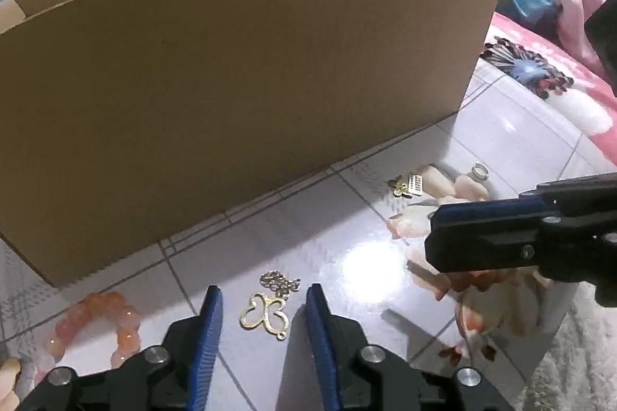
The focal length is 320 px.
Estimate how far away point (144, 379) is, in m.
0.068
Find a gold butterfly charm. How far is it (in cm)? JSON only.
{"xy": [270, 302], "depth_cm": 13.0}
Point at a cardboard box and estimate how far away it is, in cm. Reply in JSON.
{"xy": [126, 100], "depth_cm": 8.8}
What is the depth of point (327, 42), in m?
0.109
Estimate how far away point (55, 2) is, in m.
0.182
